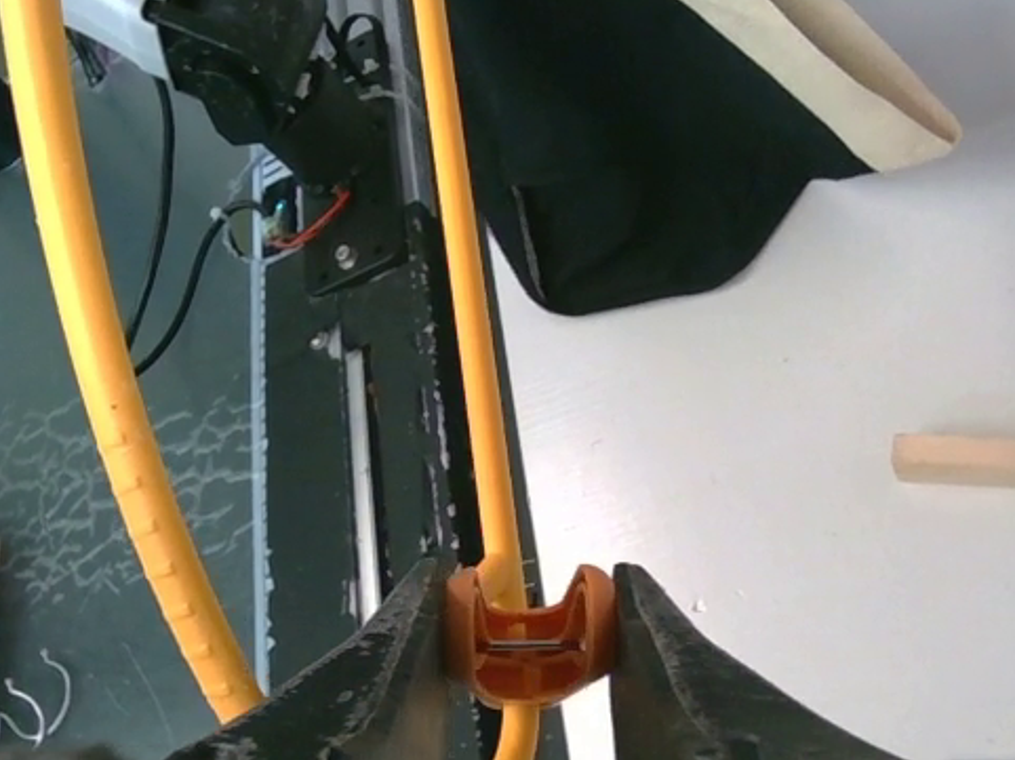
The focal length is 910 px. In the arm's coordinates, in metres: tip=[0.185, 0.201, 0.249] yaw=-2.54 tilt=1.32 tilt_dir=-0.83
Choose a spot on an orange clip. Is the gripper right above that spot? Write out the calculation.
Orange clip: pixel (525, 655)
Going straight down, the gripper lands at: (834, 731)
Gap right in the picture ~ 0.006 m (measured parallel to the ground, though from here the point appears left of the landing spot)
Gap up in the picture ~ -0.015 m (measured parallel to the ground, though from here the point appears above the landing spot)
Picture right, in the arm's axes = (cos(yaw), sin(yaw)) = (cos(-2.54), sin(-2.54)) = (-0.824, -0.566)
Picture up, in the arm's axes = (-sin(yaw), cos(yaw)) = (0.566, -0.824)
Move = gap right * picture right + gap up * picture up = 0.006 * (-0.824, -0.566) + (-0.015) * (0.566, -0.824) = (-0.013, 0.009) m
Goal = tip + move = (0.185, 0.201) + (-0.013, 0.009) = (0.172, 0.210) m
Length of the move = sqrt((-0.013)**2 + 0.009**2) = 0.016 m
Lined up (within 0.02 m)? 0.016 < 0.02, so yes
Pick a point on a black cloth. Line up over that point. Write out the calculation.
Black cloth: pixel (649, 152)
Going straight down, the gripper lands at: (834, 731)
Gap right in the picture ~ -0.049 m
Gap up in the picture ~ 0.278 m
Picture right, in the arm's axes = (cos(yaw), sin(yaw)) = (cos(-2.54), sin(-2.54)) = (-0.824, -0.566)
Picture up, in the arm's axes = (-sin(yaw), cos(yaw)) = (0.566, -0.824)
Move = gap right * picture right + gap up * picture up = -0.049 * (-0.824, -0.566) + 0.278 * (0.566, -0.824) = (0.198, -0.201) m
Goal = tip + move = (0.185, 0.201) + (0.198, -0.201) = (0.383, 0.000) m
Length of the move = sqrt(0.198**2 + (-0.201)**2) = 0.282 m
Lined up before the move (within 0.02 m)? 0.282 >= 0.02, so no
